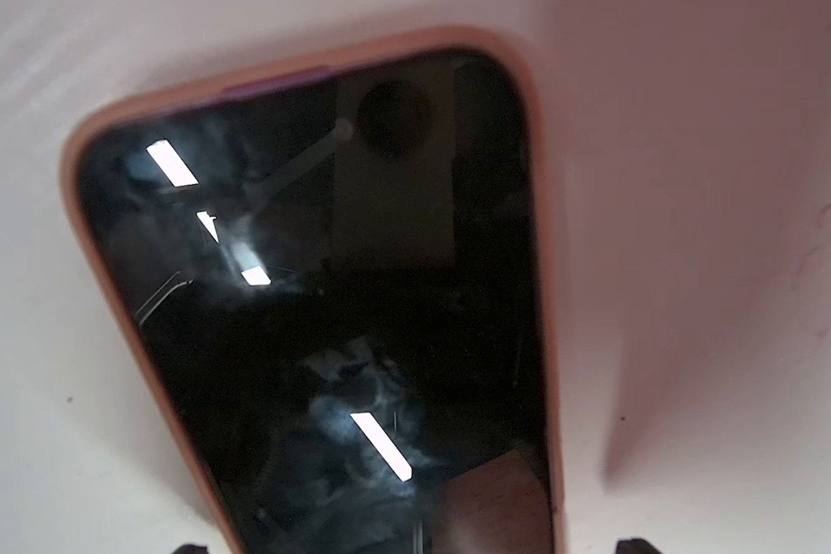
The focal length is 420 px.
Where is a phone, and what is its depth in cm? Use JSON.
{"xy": [310, 207], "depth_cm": 7.5}
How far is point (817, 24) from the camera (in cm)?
7.1
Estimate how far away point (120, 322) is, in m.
0.082
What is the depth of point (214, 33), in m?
0.065
